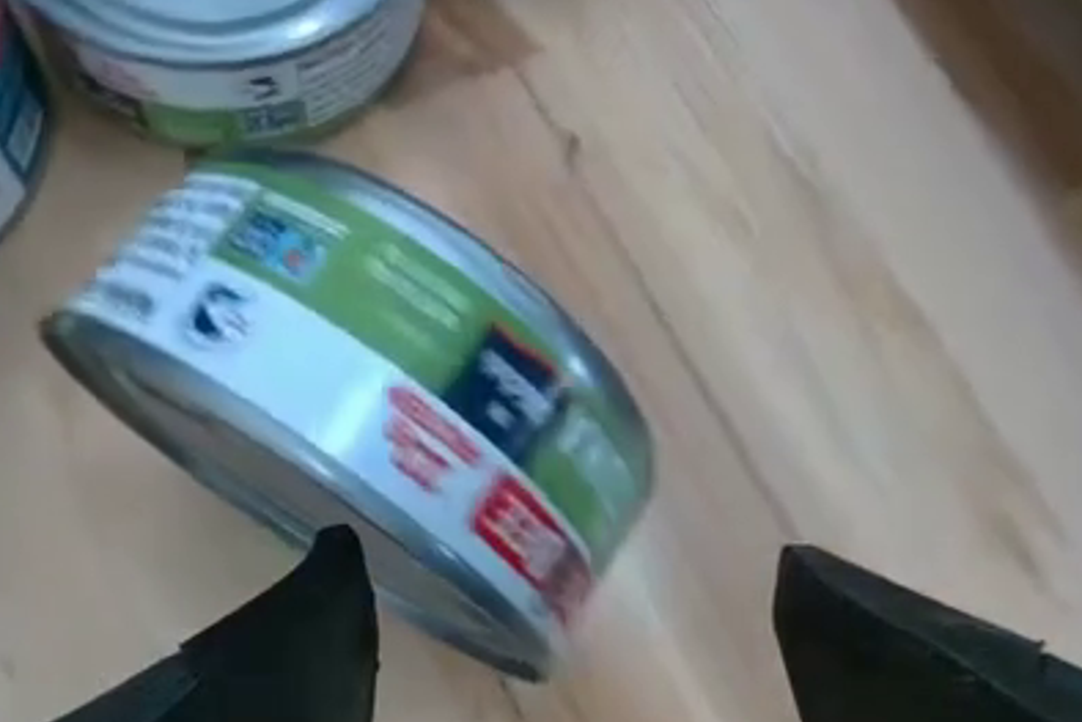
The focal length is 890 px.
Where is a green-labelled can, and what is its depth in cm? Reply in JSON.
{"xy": [355, 407], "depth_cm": 9.2}
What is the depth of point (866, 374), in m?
0.194
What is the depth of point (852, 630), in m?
0.086
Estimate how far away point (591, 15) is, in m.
0.211
